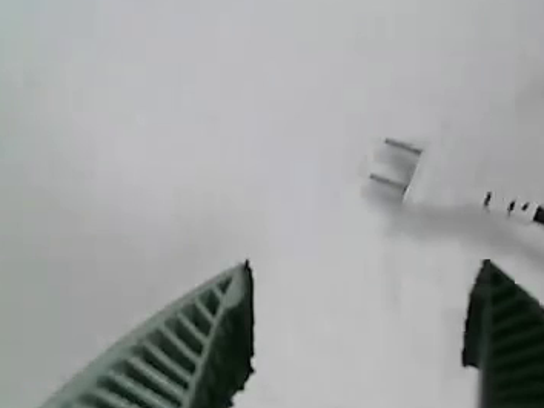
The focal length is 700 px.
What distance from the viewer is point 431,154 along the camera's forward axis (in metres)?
0.200

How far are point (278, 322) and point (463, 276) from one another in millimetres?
55

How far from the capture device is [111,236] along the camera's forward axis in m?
0.220

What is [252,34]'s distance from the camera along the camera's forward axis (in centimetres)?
21.1

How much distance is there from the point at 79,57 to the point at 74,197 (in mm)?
45

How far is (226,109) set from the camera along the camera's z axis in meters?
0.213

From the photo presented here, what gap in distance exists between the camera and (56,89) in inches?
8.84

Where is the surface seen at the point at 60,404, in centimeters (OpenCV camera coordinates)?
(-2.8, 2.7, 9.6)

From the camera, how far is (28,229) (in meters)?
0.226

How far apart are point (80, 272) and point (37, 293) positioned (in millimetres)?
16

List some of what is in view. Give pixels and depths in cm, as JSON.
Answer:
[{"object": "loose plug", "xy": [392, 169], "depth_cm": 20.2}, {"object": "white table", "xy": [34, 22], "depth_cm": 22.7}]

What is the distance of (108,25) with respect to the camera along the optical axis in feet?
0.725

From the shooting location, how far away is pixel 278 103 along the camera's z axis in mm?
209

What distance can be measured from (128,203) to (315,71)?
71mm

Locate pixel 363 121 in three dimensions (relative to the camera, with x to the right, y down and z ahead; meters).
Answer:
(0.027, -0.024, 0.204)
